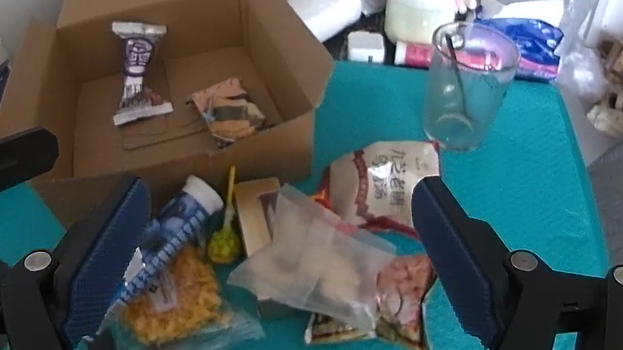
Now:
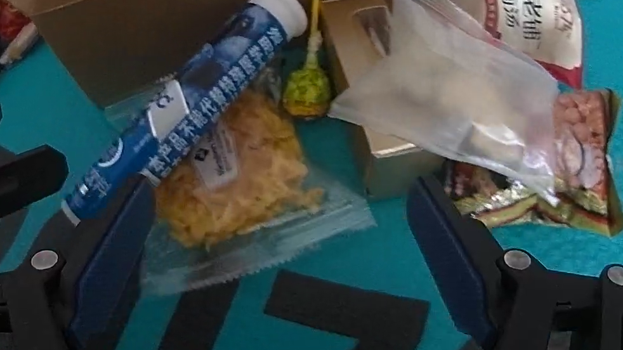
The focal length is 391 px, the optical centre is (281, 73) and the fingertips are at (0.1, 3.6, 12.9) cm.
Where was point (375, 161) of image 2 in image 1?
[261, 302]
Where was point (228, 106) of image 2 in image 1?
[170, 260]
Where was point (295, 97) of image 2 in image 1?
[215, 251]
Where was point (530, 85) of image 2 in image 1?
[369, 256]
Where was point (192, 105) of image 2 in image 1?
[146, 261]
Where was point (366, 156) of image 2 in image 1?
[257, 297]
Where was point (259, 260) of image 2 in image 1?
out of view
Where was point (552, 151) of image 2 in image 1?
[375, 303]
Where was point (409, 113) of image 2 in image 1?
[279, 279]
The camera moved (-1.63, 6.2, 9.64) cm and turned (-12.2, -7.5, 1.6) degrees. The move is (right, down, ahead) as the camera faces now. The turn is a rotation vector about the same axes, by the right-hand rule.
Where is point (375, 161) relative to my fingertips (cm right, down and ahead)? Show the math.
Match in image 1: (261, 302)
Lens distortion: too large to triangulate
Depth ~ 15.0 cm
Right of the camera ~ 3.8 cm
Down from the camera ~ 3.5 cm
Offset = (right, down, depth) - fingertips = (3.8, 3.5, 15.0) - (0.1, 3.6, 12.9) = (3.7, -0.1, 2.1) cm
Between the fingers? no
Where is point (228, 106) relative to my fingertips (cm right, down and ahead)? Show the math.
Match in image 1: (170, 260)
Lens distortion: too large to triangulate
Depth ~ 19.0 cm
Right of the camera = (x - centre x) * depth / focal length = (228 - 281) * 19.0 / 391 = -2.6 cm
Down from the camera = (y - centre y) * depth / focal length = (106 - 73) * 19.0 / 391 = 1.6 cm
Offset = (right, down, depth) - fingertips = (-2.6, 1.6, 19.0) - (0.1, 3.6, 12.9) = (-2.7, -2.0, 6.1) cm
Between the fingers? no
